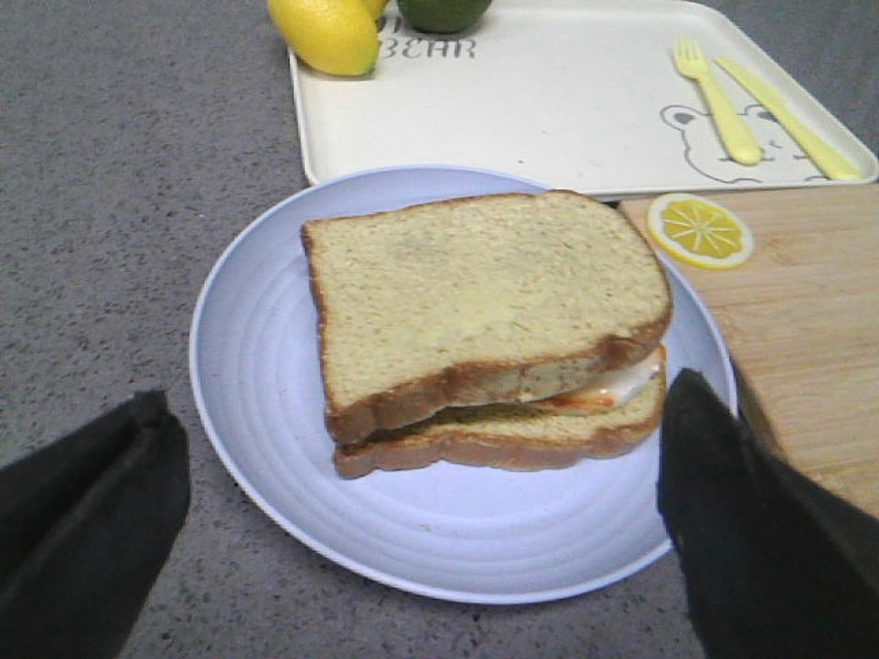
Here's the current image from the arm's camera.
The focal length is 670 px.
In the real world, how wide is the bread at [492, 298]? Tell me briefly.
My estimate is 13.6 centimetres.
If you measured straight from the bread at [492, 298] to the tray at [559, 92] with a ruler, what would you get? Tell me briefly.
I get 28.2 centimetres.
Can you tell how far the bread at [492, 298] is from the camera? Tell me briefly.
Close to 25.9 centimetres.
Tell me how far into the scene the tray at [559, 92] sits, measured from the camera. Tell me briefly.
48.9 centimetres from the camera.
